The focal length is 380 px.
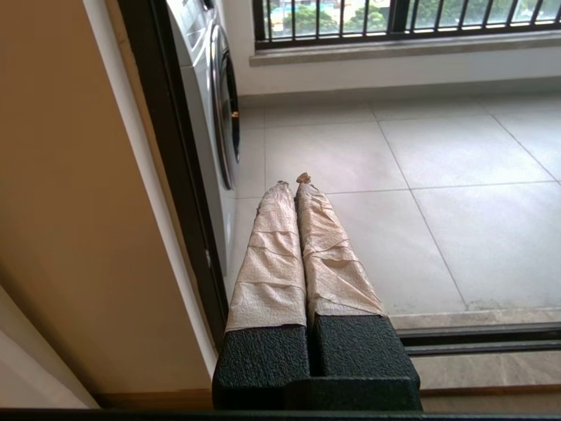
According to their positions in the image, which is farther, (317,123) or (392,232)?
(317,123)

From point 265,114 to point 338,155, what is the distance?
1.987ft

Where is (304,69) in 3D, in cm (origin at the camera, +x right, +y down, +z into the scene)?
(14.4, -85.9, 234.0)

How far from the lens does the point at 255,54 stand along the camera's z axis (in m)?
2.349

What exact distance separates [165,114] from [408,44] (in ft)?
7.109

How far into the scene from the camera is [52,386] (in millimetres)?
719

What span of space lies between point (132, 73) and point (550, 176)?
1.864 meters

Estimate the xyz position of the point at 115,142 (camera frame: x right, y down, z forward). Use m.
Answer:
(-0.210, -0.087, 0.472)

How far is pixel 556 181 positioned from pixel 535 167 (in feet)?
0.372

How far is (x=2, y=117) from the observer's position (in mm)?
449

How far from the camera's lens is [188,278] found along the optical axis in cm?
76.0

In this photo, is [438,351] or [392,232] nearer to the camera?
[438,351]

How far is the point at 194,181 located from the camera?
2.094 feet

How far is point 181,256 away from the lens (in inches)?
28.18

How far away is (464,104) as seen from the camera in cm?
226.8

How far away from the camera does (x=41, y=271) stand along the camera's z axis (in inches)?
25.61

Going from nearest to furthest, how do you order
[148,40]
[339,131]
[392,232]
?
[148,40], [392,232], [339,131]
